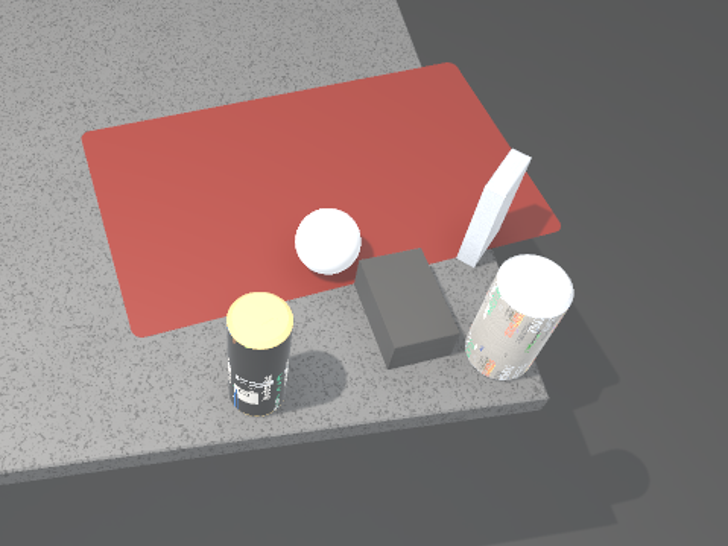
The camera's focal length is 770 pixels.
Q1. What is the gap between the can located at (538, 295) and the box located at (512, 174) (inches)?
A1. 2.7

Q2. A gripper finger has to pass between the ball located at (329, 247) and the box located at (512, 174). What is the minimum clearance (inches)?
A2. 4.2

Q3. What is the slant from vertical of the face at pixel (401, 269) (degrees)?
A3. 90

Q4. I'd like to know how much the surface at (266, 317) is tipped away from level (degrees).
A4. 0

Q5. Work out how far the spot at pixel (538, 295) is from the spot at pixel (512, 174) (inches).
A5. 5.6

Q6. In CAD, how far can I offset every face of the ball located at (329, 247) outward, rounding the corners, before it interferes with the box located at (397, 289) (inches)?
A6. 0.3

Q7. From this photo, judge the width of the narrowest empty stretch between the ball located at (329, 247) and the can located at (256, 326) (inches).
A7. 4.2

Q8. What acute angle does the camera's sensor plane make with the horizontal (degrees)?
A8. 36

